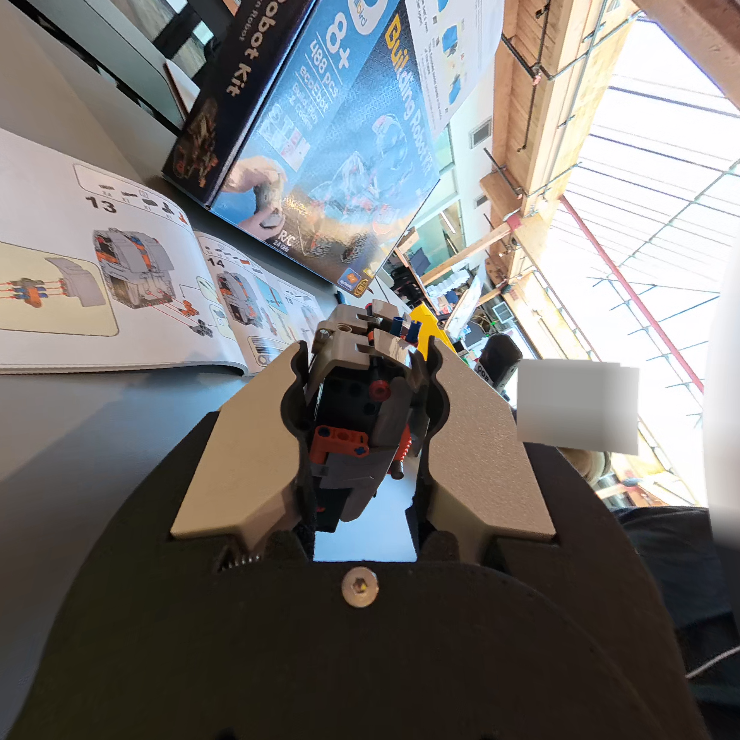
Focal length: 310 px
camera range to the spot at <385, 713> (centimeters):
4
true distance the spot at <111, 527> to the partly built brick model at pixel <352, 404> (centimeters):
8
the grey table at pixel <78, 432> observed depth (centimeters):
11
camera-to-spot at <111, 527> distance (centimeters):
6
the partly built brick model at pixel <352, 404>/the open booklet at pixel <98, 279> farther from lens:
open booklet
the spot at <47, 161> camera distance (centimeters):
15
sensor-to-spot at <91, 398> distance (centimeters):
12
